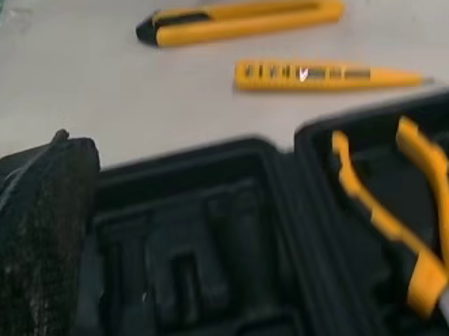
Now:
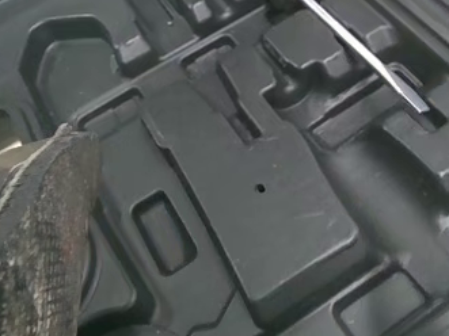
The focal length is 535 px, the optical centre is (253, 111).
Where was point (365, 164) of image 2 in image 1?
out of view
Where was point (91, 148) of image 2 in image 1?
on the gripper
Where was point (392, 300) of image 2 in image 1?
out of view
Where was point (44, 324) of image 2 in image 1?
on the gripper
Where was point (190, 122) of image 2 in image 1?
out of view
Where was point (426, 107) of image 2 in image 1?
out of view
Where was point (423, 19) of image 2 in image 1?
out of view
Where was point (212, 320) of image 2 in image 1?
out of view
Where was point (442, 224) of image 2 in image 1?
out of view
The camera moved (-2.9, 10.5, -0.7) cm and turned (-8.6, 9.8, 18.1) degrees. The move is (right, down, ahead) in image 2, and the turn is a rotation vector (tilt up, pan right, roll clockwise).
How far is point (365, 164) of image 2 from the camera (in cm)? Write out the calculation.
Same point in image 1: out of view, so can't triangulate
Depth by eye ≈ 18.0 cm
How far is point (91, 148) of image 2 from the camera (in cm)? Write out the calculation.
Same point in image 1: it moves with the camera, so can't triangulate
Depth by eye ≈ 10.3 cm
